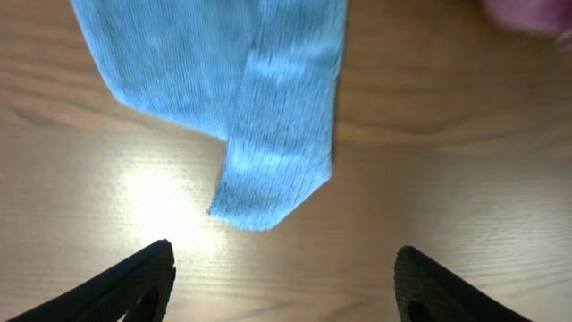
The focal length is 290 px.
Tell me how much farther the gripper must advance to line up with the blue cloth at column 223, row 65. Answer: roughly 162 mm
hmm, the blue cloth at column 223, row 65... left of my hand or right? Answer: left
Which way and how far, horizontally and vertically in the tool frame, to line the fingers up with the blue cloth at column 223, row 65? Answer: left 47 mm / up 44 mm
